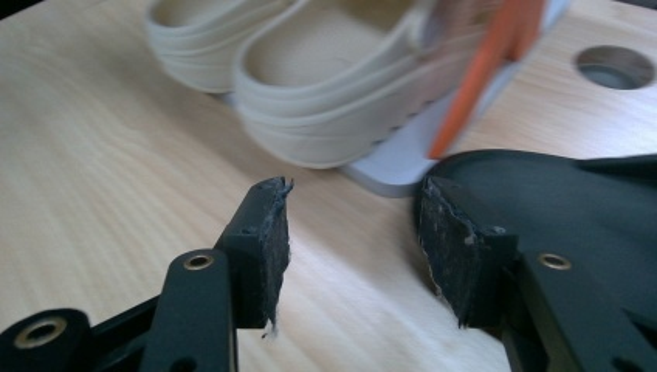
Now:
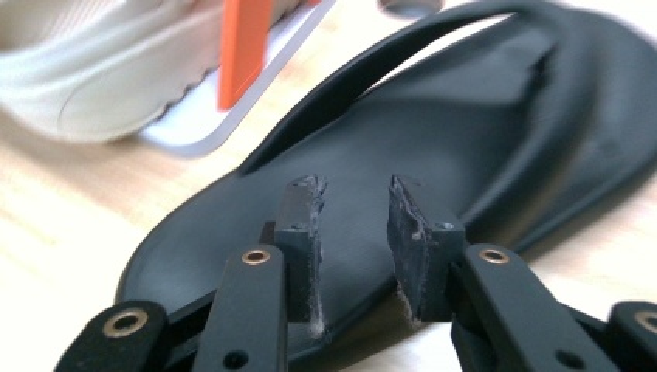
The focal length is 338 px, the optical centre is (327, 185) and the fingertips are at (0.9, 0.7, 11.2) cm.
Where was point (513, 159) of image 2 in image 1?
out of view
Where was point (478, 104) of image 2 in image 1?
out of view
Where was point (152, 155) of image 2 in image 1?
[353, 187]
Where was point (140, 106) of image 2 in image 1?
[360, 142]
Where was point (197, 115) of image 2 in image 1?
[402, 157]
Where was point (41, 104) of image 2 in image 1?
[287, 133]
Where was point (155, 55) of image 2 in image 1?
[389, 98]
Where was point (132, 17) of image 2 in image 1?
[386, 64]
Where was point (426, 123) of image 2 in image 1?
out of view
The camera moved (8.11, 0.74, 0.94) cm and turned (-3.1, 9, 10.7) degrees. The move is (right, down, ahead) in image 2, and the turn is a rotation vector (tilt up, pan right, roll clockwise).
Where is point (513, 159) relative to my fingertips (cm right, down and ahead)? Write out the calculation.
Match in image 1: out of view, so can't triangulate
Estimated depth ≈ 10.5 cm
Right of the camera = (x - centre x) · depth / focal length = (513 - 327) · 10.5 / 338 = 5.8 cm
Down from the camera = (y - centre y) · depth / focal length = (159 - 185) · 10.5 / 338 = -0.8 cm
From the fingertips = (right, down, depth) - fingertips = (5.8, -0.8, 10.5) - (0.9, 0.7, 11.2) = (4.9, -1.5, -0.7) cm
Between the fingers? maybe
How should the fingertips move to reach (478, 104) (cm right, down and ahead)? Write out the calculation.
Match in image 1: out of view, so can't triangulate
Estimated depth ≈ 13.6 cm
Right of the camera = (x - centre x) · depth / focal length = (478 - 327) · 13.6 / 338 = 6.1 cm
Down from the camera = (y - centre y) · depth / focal length = (104 - 185) · 13.6 / 338 = -3.3 cm
From the fingertips = (right, down, depth) - fingertips = (6.1, -3.3, 13.6) - (0.9, 0.7, 11.2) = (5.2, -4.0, 2.4) cm
Between the fingers? no
